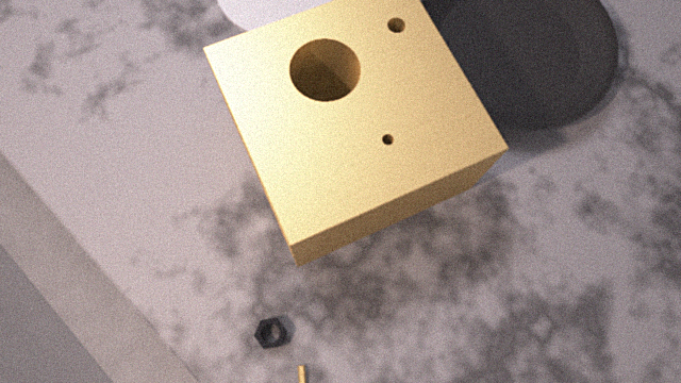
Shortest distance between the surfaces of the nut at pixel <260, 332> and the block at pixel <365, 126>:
3.2cm
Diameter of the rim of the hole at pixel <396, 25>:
1.0cm
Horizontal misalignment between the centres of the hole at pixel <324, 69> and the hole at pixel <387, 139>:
5.1cm
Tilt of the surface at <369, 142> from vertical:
90 deg
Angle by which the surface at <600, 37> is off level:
38 deg
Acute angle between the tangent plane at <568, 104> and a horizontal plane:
30 deg
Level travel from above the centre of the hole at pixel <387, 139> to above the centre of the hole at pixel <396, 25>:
6.8cm
